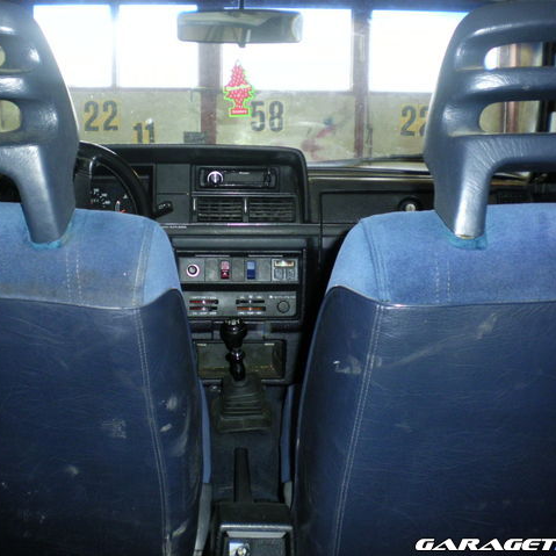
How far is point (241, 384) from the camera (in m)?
1.366
